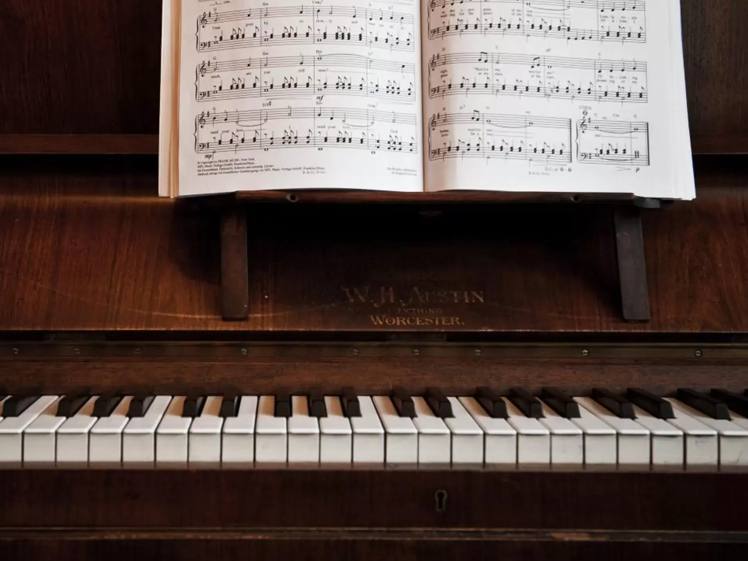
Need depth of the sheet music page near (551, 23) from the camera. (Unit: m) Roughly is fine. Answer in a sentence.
Its depth is about 0.70 metres.
